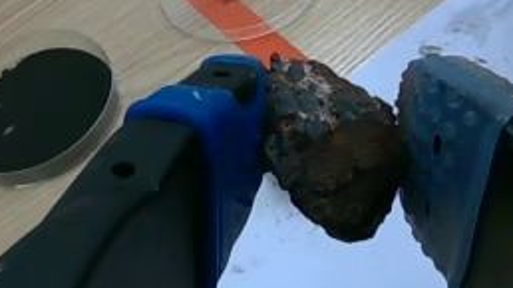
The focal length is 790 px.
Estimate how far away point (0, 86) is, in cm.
41.1
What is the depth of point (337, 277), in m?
0.314
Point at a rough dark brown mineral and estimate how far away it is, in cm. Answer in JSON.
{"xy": [333, 144], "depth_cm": 13.3}
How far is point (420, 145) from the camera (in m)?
0.134
